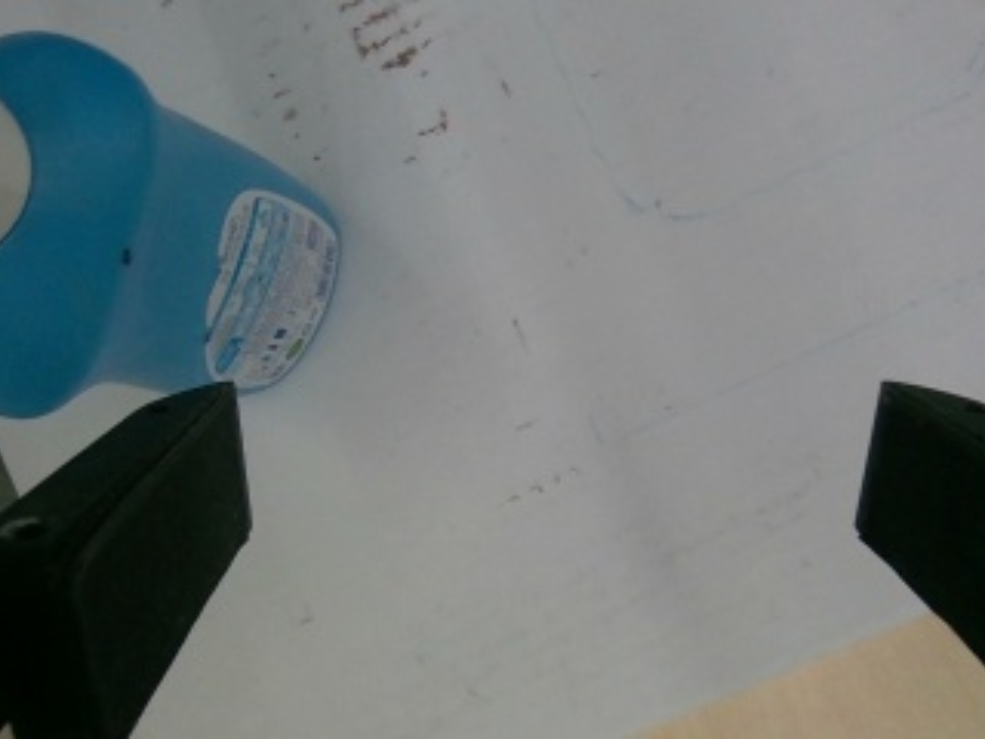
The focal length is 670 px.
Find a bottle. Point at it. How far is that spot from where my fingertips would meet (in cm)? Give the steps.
Where the fingertips would meet: at (541, 407), depth ≈ 11.2 cm
Bottle: at (96, 247), depth ≈ 14.2 cm
Ahead = object depth - fingertip depth = 14.2 - 11.2 = 3.0 cm
Right of the fingertips ≈ -9.2 cm
Down from the fingertips ≈ -3.2 cm
Distance = √(ahead² + right² + down²) = √(3.0² + (-9.2)² + (-3.2)²) = 10.2 cm
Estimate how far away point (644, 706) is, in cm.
28.9
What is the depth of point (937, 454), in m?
0.08
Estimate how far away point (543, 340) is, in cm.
29.1
